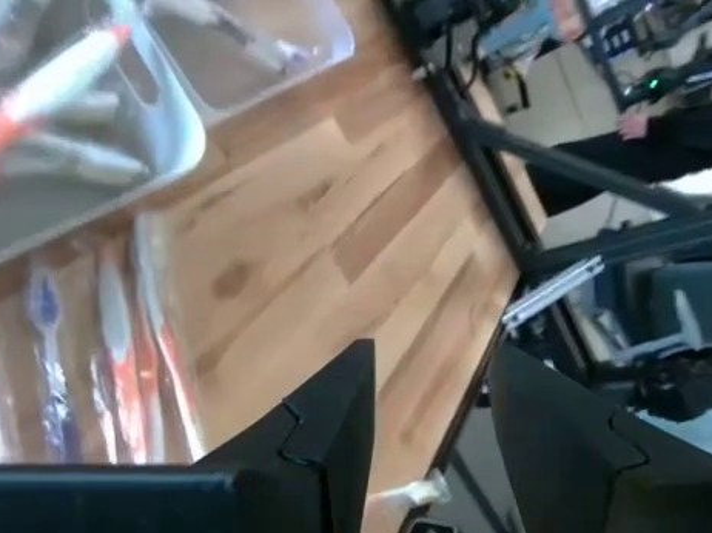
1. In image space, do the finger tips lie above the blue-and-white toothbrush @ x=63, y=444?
yes
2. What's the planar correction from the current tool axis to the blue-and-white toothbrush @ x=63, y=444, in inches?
left by 6.7 in, then down by 4.1 in
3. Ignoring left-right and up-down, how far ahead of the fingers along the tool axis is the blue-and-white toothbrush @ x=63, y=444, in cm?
around 10.6 cm
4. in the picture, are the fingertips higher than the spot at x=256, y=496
yes
